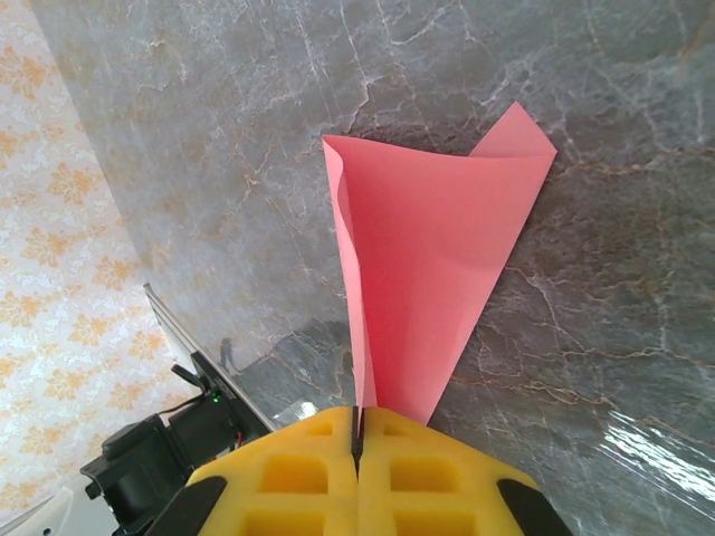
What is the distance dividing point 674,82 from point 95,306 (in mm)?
747

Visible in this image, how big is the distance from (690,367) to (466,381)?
0.068 m

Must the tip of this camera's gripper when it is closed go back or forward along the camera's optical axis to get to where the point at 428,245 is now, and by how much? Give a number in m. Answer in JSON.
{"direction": "forward", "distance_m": 0.031}

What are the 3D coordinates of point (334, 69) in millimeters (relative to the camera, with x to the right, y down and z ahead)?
(-8, -59, 131)

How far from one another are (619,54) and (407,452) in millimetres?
76

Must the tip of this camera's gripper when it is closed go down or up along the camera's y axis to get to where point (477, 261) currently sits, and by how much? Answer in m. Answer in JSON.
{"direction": "up", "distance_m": 0.036}

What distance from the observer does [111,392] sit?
2.336 ft

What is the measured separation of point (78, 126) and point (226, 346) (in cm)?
39.6

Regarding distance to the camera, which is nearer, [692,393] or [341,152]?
[692,393]

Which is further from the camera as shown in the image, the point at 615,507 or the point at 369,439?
the point at 615,507

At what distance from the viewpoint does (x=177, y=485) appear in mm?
419

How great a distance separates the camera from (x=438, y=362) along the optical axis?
0.477 feet

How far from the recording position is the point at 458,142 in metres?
0.107

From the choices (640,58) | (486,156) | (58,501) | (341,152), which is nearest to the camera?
(640,58)

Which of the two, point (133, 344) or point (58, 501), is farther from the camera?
point (133, 344)

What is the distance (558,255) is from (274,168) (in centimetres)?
12.7

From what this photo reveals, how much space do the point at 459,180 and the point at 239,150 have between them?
0.132 m

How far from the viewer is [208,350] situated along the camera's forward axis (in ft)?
1.604

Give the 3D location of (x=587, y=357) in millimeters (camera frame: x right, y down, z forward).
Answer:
(54, 22, 104)

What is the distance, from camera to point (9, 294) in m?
0.584

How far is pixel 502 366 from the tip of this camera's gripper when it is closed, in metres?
0.054

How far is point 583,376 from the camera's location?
0.106m

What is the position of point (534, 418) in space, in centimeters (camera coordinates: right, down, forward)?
(5.0, 4.5, 12.6)

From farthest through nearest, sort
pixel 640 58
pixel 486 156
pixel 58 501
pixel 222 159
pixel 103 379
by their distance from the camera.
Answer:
pixel 103 379, pixel 58 501, pixel 222 159, pixel 486 156, pixel 640 58

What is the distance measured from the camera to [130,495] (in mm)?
393

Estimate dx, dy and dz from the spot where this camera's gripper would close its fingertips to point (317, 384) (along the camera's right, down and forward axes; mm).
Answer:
(-26, 35, 162)

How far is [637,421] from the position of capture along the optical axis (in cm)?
10.0
